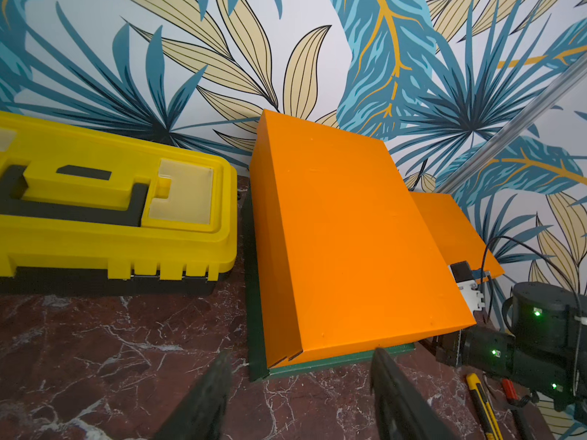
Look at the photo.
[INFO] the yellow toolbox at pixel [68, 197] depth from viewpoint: 27.9 cm.
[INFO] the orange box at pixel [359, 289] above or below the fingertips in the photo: Above.
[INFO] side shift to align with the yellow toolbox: 26.4 cm to the left.
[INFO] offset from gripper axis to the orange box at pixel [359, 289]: 6.6 cm to the right; 10.5 cm down.
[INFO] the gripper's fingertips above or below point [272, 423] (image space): Above.
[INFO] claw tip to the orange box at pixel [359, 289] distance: 19.8 cm.
